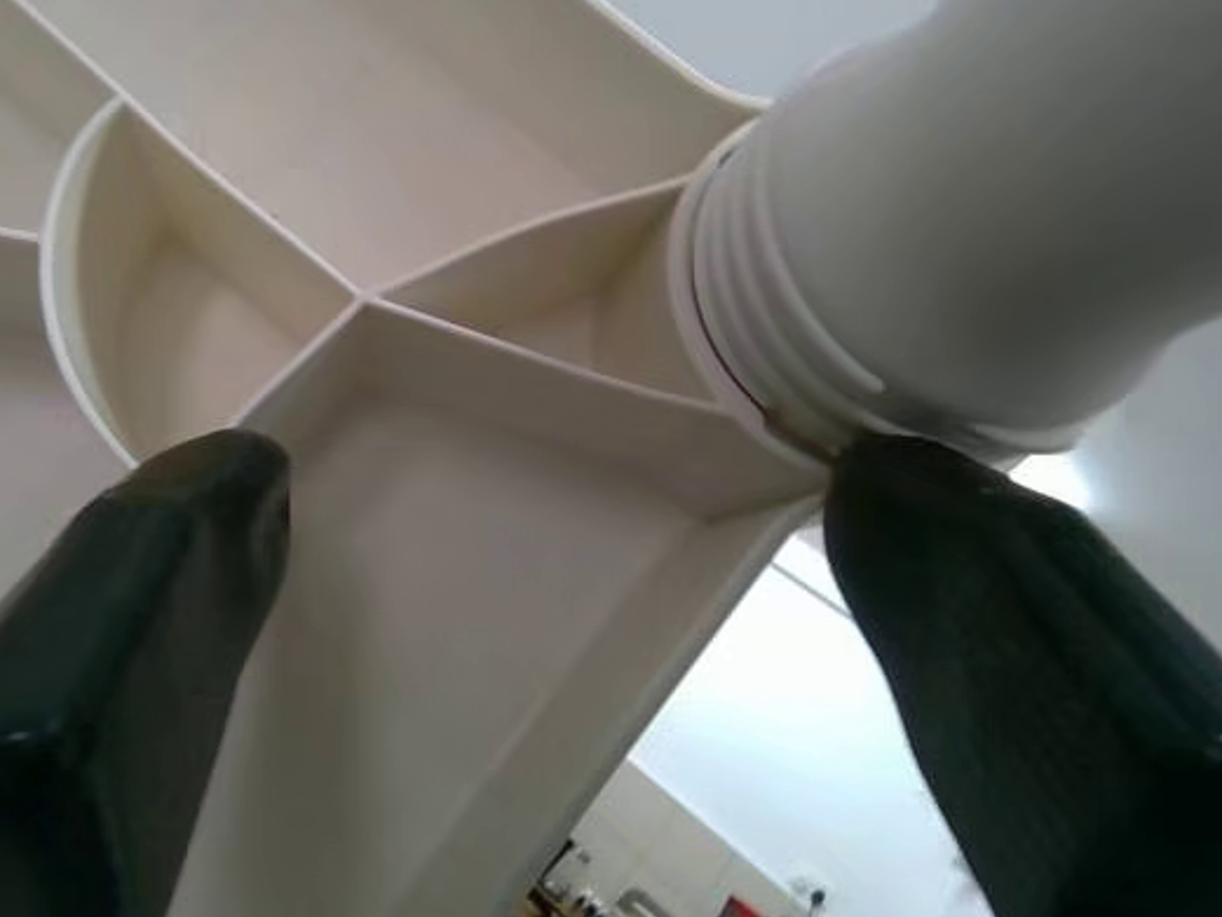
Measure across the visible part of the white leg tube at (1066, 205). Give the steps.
Real size ≈ 3.1 cm
Opposite edges: (921, 24), (1171, 337)
Size in pixels = sqrt((1171 - 921)^2 + (337 - 24)^2) = 401 px
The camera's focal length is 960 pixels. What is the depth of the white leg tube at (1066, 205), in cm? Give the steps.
Depth = focal length * real size / size in pixels = 960 * 3.1 / 401 = 7.4 cm
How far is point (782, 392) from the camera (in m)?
0.093
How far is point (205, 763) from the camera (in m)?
0.076
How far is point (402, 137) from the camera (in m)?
0.145
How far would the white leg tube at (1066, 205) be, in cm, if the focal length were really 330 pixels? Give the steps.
Depth = focal length * real size / size in pixels = 330 * 3.1 / 401 = 2.6 cm
